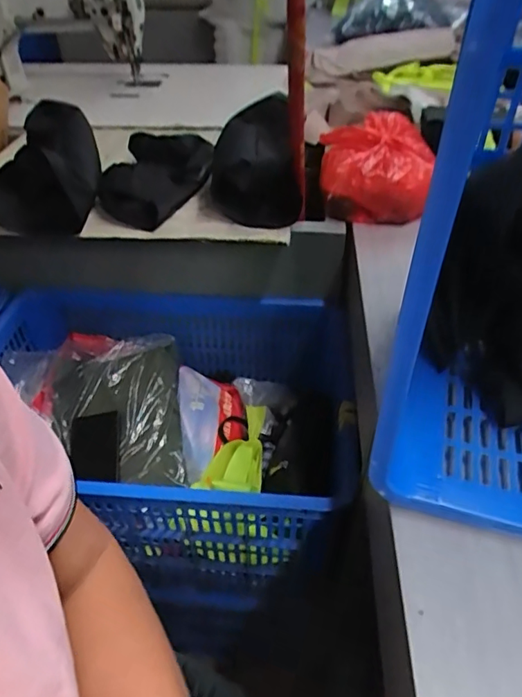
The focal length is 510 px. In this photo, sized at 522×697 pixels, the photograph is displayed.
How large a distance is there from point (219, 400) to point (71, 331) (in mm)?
304

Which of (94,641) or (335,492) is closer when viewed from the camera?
(94,641)

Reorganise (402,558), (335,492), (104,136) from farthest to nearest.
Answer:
(104,136)
(335,492)
(402,558)

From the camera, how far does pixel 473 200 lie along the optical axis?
463 mm

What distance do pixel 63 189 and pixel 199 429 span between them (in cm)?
44.0

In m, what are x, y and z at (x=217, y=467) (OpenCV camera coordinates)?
(-0.075, 0.203, 0.879)

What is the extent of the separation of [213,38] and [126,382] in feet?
5.164

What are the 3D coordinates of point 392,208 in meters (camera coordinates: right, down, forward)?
(0.209, -0.221, 0.813)

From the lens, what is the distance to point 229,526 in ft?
2.307

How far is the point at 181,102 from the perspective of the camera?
1356 millimetres

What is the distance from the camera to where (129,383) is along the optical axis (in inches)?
34.33

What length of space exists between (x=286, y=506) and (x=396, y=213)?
486 millimetres

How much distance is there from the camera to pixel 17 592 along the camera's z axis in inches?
9.78

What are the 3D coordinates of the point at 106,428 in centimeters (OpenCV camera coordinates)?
(-25.5, 13.2, 85.1)

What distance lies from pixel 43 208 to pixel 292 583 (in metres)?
0.688

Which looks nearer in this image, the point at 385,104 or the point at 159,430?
the point at 159,430

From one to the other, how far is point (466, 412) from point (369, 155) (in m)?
0.475

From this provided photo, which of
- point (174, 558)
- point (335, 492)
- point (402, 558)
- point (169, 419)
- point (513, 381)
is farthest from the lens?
point (169, 419)

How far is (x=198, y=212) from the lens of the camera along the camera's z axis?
841mm

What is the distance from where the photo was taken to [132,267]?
0.839 metres

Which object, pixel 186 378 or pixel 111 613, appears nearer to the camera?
pixel 111 613

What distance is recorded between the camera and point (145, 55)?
1372 mm

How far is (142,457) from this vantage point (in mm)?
820
